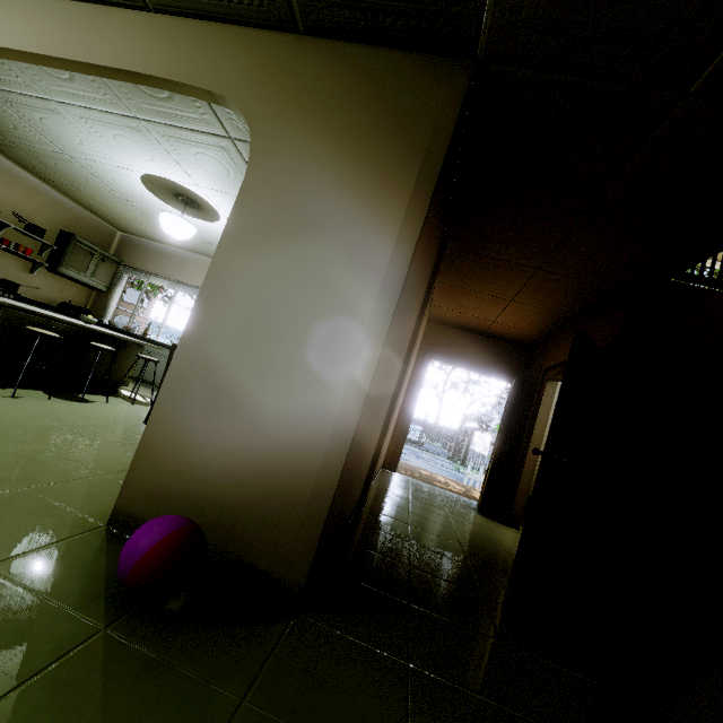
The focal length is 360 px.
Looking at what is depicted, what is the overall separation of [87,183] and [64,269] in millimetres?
2037

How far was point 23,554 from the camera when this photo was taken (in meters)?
1.36

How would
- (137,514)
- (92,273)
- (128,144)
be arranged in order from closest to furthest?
(137,514), (128,144), (92,273)

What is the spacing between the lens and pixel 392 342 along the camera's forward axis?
208cm

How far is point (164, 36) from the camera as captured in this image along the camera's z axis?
2188mm

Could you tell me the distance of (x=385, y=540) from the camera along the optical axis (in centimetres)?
280

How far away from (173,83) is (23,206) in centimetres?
606

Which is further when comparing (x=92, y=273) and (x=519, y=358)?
(x=92, y=273)

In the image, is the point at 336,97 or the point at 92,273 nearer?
the point at 336,97

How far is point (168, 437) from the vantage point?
1.77 meters

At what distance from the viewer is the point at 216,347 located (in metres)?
1.81

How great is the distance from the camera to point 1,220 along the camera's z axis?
560cm

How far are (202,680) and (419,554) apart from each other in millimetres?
1970

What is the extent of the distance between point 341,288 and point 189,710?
1.57 metres

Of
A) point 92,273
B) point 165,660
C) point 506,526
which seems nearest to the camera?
point 165,660

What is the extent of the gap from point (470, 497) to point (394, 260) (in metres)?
5.70

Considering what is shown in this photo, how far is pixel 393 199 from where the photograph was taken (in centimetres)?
182

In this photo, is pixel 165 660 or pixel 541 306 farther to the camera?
pixel 541 306

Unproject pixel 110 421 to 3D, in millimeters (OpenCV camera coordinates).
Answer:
(-2466, 593, 3547)

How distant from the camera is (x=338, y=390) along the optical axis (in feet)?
5.57

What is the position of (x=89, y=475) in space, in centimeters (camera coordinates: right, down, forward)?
(-167, 70, 222)

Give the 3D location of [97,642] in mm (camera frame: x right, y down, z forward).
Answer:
(-800, 852, 1097)

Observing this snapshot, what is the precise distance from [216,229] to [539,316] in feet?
16.3
